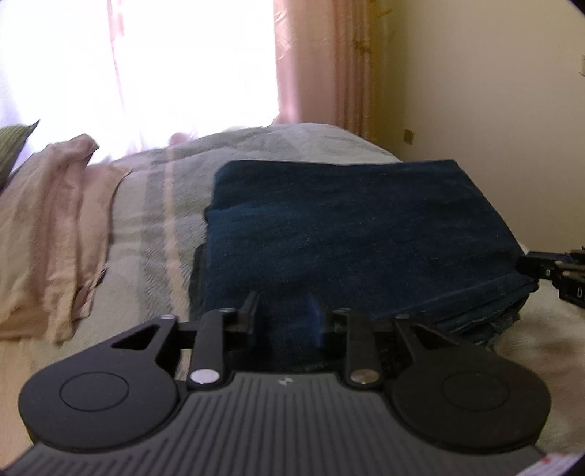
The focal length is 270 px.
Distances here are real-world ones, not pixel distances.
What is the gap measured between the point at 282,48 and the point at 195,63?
539 mm

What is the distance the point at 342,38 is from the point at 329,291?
1777mm

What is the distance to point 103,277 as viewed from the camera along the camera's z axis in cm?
38.4

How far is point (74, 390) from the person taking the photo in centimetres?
4.7

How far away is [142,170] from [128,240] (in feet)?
1.13

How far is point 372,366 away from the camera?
2.71 inches

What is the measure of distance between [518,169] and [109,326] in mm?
1612

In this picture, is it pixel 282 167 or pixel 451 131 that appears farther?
pixel 451 131

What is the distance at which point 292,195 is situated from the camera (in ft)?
0.83

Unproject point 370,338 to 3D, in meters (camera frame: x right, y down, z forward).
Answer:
(0.027, 0.033, 0.085)

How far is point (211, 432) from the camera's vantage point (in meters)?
0.05

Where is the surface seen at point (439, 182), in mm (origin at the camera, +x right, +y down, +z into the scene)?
(161, -63, 259)

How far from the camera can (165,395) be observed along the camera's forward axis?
5.5cm

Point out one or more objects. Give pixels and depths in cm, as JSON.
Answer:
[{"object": "bed", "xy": [154, 227], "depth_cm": 48.4}, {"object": "dark blue denim pants", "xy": [351, 227], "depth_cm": 21.5}]

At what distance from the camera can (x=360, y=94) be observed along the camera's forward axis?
5.356 ft

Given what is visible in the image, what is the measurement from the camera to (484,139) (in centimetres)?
113.1

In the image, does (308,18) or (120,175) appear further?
(308,18)

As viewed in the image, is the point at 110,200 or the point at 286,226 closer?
the point at 286,226
